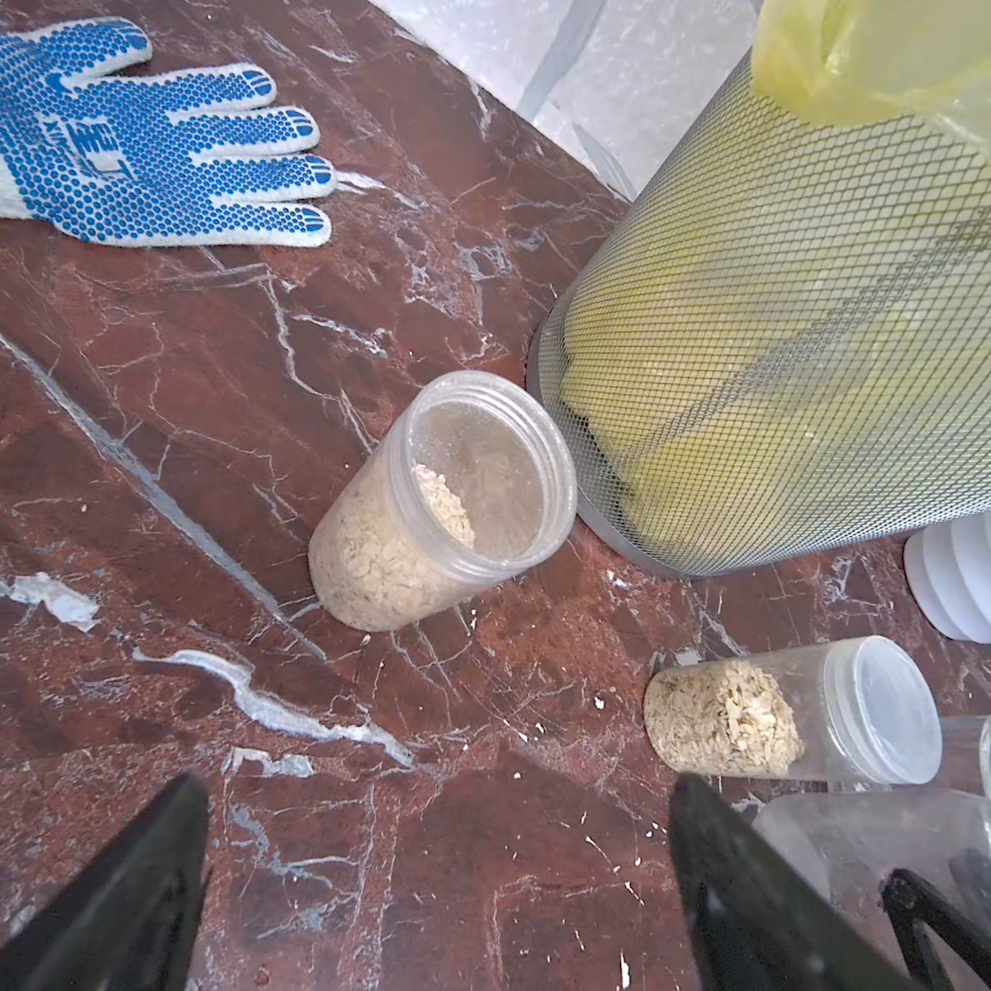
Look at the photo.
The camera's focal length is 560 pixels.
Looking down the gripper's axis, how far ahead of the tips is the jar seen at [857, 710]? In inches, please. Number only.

3.9

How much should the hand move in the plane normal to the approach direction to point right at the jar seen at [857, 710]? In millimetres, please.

165 to the right, 84 down

